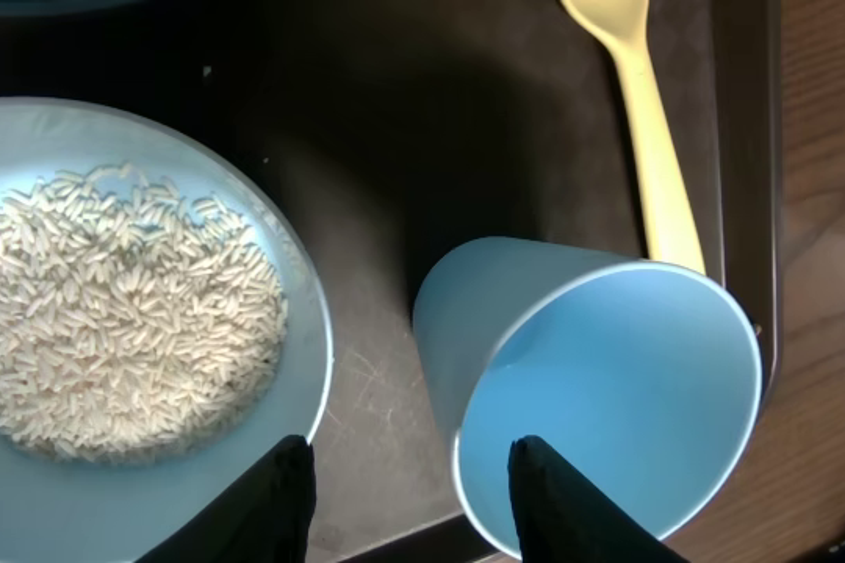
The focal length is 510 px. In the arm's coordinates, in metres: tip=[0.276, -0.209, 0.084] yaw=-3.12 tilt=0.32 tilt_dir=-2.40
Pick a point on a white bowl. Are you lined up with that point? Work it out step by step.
White bowl: pixel (307, 368)
Going straight down, the gripper lands at: (344, 315)
Offset right in the picture ≈ -0.015 m
Offset up in the picture ≈ -0.004 m
Picture right, in the arm's axes = (cos(yaw), sin(yaw)) = (cos(-3.12), sin(-3.12)) = (-1.000, -0.022)
Picture up, in the arm's axes = (-sin(yaw), cos(yaw)) = (0.022, -1.000)
Move = offset right × picture right + offset up × picture up = -0.015 × (-1.000, -0.022) + (-0.004) × (0.022, -1.000) = (0.015, 0.004) m
Goal = tip + move = (0.276, -0.209) + (0.015, 0.004) = (0.291, -0.205) m
Length of the move = √(0.015² + 0.004²) = 0.016 m
Lined up (within 0.02 m)? 0.016 < 0.02, so yes
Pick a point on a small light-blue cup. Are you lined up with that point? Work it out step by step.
Small light-blue cup: pixel (609, 393)
Going straight down, the gripper lands at: (344, 315)
Offset right in the picture ≈ 0.078 m
Offset up in the picture ≈ -0.017 m
Picture right, in the arm's axes = (cos(yaw), sin(yaw)) = (cos(-3.12), sin(-3.12)) = (-1.000, -0.022)
Picture up, in the arm's axes = (-sin(yaw), cos(yaw)) = (0.022, -1.000)
Move = offset right × picture right + offset up × picture up = 0.078 × (-1.000, -0.022) + (-0.017) × (0.022, -1.000) = (-0.078, 0.015) m
Goal = tip + move = (0.276, -0.209) + (-0.078, 0.015) = (0.198, -0.194) m
Length of the move = √((-0.078)² + 0.015²) = 0.079 m
Lined up (within 0.02 m)? 0.079 ≥ 0.02, so no
